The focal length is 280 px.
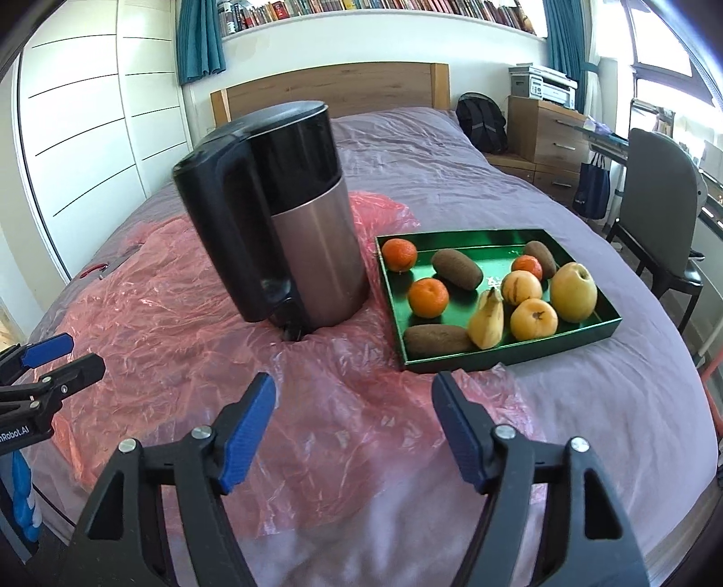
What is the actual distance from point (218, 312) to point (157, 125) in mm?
1730

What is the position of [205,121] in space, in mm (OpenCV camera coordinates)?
(-1068, -1320, 1484)

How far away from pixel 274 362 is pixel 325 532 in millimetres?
164

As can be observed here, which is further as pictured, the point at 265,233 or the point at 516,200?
the point at 516,200

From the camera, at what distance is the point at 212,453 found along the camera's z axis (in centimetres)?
6.5

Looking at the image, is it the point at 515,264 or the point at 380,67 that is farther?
the point at 380,67

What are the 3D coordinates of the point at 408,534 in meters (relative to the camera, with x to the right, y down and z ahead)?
(0.038, 0.160, 0.139)

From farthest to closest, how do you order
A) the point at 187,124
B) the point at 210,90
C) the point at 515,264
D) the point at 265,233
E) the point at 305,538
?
the point at 187,124 → the point at 210,90 → the point at 515,264 → the point at 265,233 → the point at 305,538

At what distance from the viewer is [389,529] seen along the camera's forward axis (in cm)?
14.3

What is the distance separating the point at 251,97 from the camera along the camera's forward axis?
135.9 cm

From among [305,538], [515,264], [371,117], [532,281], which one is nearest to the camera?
[305,538]

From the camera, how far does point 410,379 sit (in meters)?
0.210

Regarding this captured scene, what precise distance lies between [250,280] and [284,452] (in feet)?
0.450

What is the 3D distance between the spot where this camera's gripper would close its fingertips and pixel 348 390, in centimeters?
11.1

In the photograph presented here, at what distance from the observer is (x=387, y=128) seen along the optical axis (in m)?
1.150

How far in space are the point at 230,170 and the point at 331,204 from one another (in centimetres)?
10.3

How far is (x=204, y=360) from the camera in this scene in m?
0.272

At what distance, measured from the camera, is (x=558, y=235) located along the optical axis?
16.03 inches

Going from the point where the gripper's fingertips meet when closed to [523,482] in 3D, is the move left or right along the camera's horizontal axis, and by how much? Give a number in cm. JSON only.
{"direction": "right", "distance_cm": 4.2}

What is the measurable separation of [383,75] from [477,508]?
6.287 feet

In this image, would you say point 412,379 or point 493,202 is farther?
point 493,202

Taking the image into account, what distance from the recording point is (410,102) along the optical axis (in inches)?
54.22

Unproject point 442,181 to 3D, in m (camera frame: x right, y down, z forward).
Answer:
(0.231, -0.314, 0.645)

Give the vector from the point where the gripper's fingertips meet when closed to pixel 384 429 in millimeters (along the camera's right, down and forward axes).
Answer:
(23, 59, 64)

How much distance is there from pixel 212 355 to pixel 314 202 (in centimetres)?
19.5

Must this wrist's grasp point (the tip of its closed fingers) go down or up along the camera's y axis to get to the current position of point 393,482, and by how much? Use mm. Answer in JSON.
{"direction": "down", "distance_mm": 89}

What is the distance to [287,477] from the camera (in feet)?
0.586
